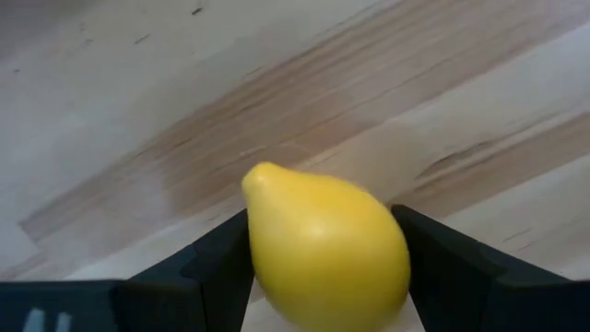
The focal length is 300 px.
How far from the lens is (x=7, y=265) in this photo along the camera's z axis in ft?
0.379

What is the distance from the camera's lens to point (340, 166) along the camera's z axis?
0.107 m

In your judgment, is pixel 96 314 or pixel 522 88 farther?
pixel 522 88

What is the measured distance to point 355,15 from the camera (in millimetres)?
94

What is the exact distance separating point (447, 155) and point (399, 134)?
20 millimetres

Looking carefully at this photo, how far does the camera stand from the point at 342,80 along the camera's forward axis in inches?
3.91

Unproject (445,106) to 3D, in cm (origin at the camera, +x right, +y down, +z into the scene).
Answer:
(5.1, -2.1, 10.2)

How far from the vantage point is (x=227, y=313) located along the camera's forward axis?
0.072 meters

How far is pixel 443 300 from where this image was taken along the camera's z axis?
7.3 centimetres

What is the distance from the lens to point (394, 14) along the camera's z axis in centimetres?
9.4

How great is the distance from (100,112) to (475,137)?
0.130 meters

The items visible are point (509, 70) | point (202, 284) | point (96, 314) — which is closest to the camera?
point (96, 314)

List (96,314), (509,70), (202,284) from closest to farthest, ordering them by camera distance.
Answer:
(96,314) < (202,284) < (509,70)

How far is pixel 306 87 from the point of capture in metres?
0.100

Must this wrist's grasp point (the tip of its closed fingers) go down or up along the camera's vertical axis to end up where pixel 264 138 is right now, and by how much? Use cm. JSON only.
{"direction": "up", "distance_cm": 2.9}

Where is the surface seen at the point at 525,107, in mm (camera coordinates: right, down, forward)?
(79, -21, 103)

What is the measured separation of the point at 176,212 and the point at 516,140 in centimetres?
12.7

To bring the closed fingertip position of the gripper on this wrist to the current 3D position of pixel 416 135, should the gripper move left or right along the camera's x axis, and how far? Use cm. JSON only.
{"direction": "right", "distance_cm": 3.1}

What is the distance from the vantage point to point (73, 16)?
9.3 cm

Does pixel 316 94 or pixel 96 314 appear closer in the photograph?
pixel 96 314

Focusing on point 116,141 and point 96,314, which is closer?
point 96,314

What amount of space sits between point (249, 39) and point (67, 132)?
71 millimetres

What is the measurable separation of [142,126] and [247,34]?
0.156 feet

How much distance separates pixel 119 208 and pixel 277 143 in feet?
0.210

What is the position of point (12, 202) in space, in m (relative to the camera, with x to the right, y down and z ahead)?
(-0.106, 0.013, 0.109)

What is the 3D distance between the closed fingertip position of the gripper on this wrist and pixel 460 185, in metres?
0.051

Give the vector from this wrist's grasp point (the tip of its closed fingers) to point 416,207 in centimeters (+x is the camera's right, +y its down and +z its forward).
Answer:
(3.4, -0.4, 0.3)
